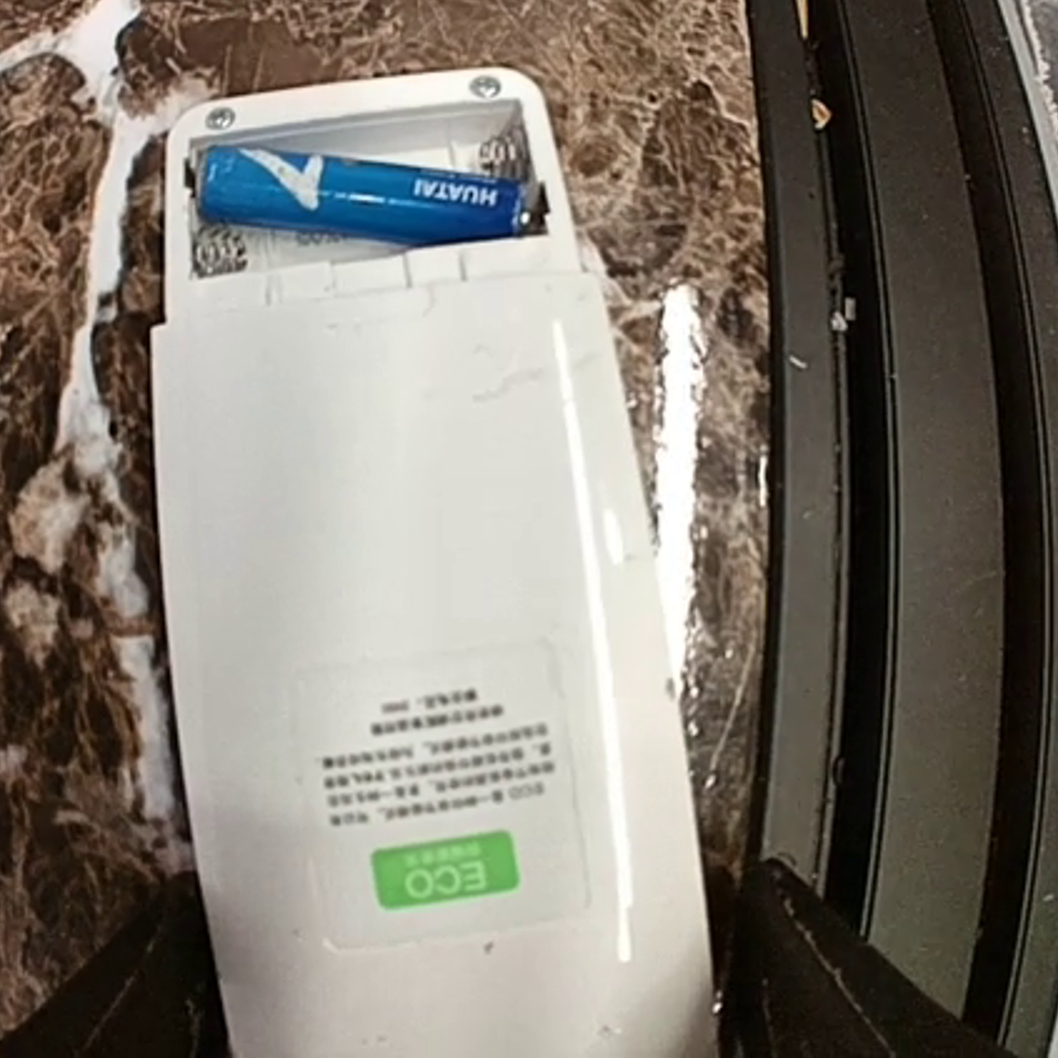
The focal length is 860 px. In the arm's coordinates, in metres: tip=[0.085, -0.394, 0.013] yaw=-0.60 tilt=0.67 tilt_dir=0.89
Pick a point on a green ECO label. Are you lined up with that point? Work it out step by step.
Green ECO label: pixel (463, 869)
Spot straight below the gripper: (482, 915)
Offset right in the picture ≈ -0.003 m
Offset up in the picture ≈ 0.009 m
Picture right, in the arm's axes = (cos(yaw), sin(yaw)) = (cos(-0.60), sin(-0.60)) = (0.825, -0.565)
Picture up, in the arm's axes = (-sin(yaw), cos(yaw)) = (0.565, 0.825)
Move = offset right * picture right + offset up * picture up = -0.003 * (0.825, -0.565) + 0.009 * (0.565, 0.825) = (0.003, 0.009) m
New position = tip + move = (0.085, -0.394) + (0.003, 0.009) = (0.088, -0.385) m
Distance to move = sqrt(0.003^2 + 0.009^2) = 0.009 m
Lined up (within 0.02 m)? 0.009 < 0.02, so yes
